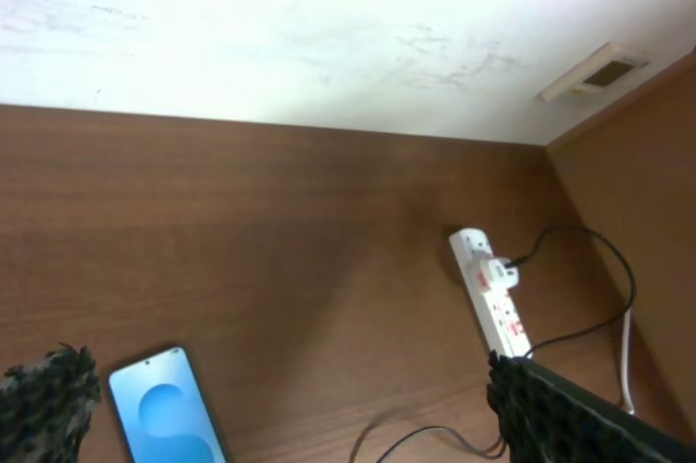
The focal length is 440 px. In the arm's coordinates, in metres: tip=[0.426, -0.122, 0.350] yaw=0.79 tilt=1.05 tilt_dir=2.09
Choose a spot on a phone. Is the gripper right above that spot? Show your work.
Phone: at (171, 435)
Spot straight below the gripper: (122, 448)
Offset right in the image ≈ 0.040 m
Offset up in the image ≈ 0.012 m
Image right, in the arm's axes = (cos(yaw), sin(yaw)) = (cos(0.79), sin(0.79)) = (0.704, 0.710)
Image up, in the arm's axes = (-sin(yaw), cos(yaw)) = (-0.710, 0.704)
Move = offset right · image right + offset up · image up = 0.040 · (0.704, 0.710) + 0.012 · (-0.710, 0.704) = (0.020, 0.037) m
New position = tip + move = (0.426, -0.122) + (0.020, 0.037) = (0.446, -0.085) m
Length of the move = √(0.020² + 0.037²) = 0.042 m
Lined up (within 0.02 m)? 0.042 ≥ 0.02, so no
